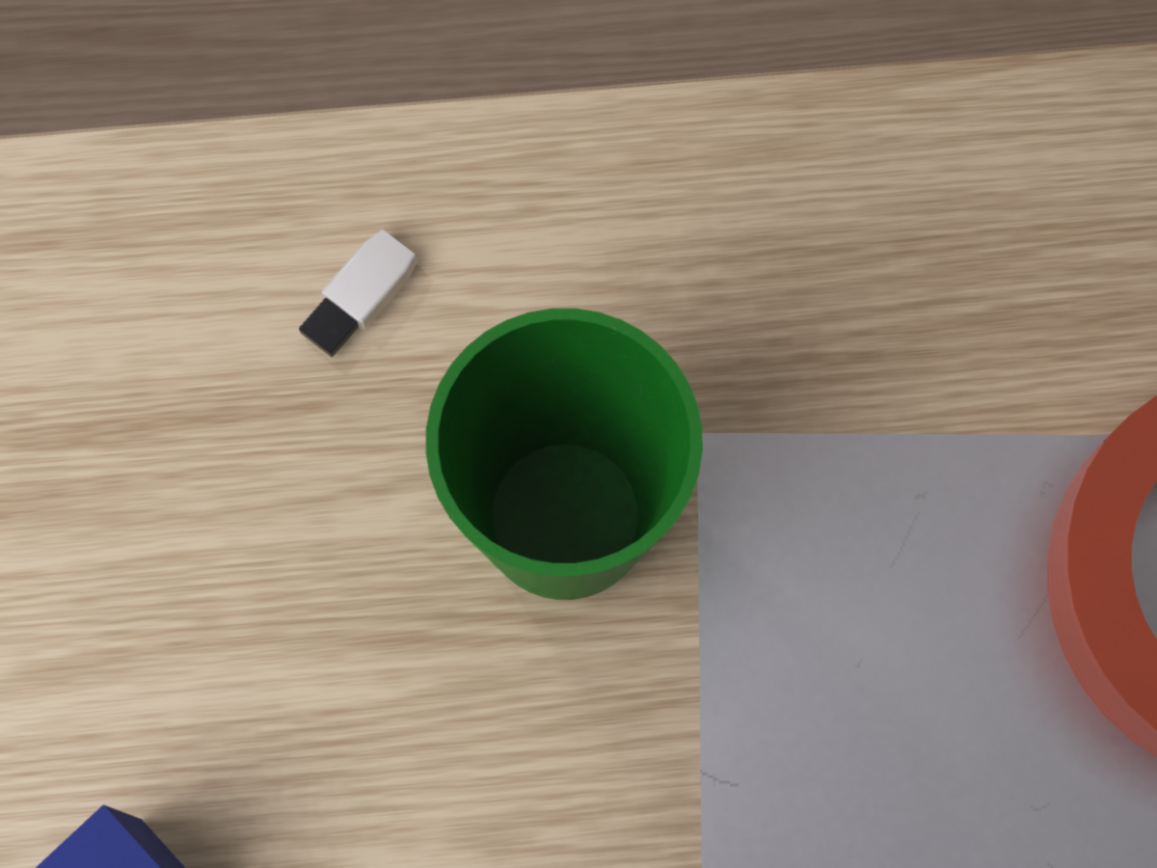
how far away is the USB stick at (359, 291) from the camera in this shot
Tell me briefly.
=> 22.4 inches from the camera.
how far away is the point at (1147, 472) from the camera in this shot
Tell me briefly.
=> 21.2 inches from the camera.
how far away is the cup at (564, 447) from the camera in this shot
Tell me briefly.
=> 22.1 inches from the camera.
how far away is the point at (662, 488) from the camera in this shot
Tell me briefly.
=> 20.3 inches from the camera.
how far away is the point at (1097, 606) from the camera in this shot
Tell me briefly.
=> 20.8 inches from the camera.
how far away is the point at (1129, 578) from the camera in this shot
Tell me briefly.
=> 20.9 inches from the camera.
